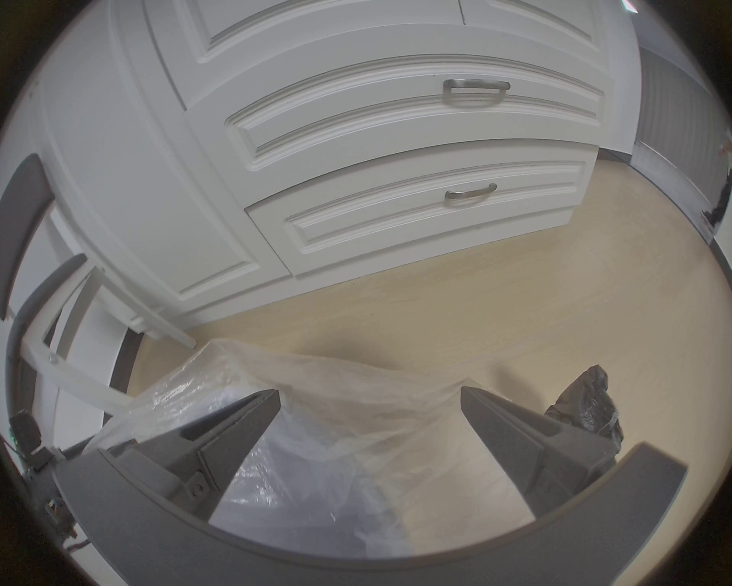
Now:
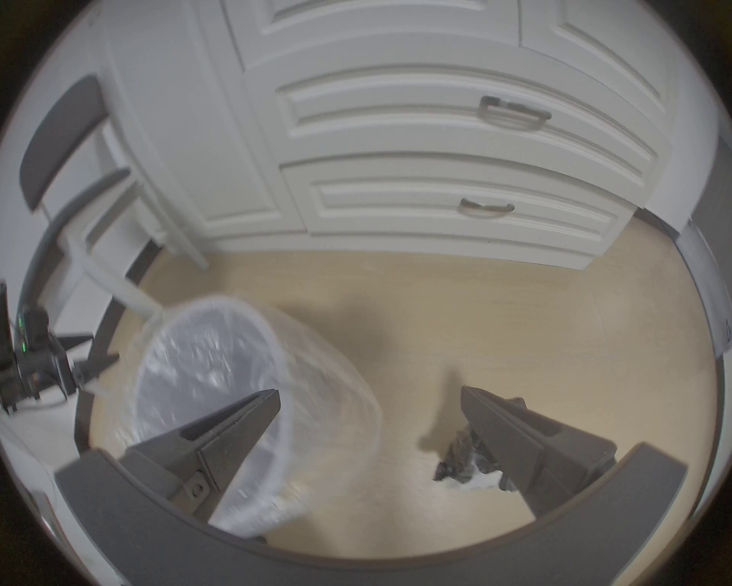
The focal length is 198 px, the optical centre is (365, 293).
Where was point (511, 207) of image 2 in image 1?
[494, 186]
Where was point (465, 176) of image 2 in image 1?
[443, 168]
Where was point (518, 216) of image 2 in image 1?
[501, 193]
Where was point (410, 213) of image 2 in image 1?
[397, 223]
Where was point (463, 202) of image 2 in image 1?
[447, 195]
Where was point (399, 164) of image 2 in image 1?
[375, 173]
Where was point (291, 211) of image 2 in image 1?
[269, 257]
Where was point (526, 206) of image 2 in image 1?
[506, 181]
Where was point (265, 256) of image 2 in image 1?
[252, 315]
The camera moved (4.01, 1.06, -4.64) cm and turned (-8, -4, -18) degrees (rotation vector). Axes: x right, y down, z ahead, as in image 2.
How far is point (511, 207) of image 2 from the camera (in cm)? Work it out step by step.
Same point in image 1: (494, 186)
Lens distortion: too large to triangulate
Estimated depth: about 31.2 cm
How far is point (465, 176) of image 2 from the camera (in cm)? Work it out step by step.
Same point in image 1: (443, 168)
Lens distortion: too large to triangulate
Estimated depth: about 29.2 cm
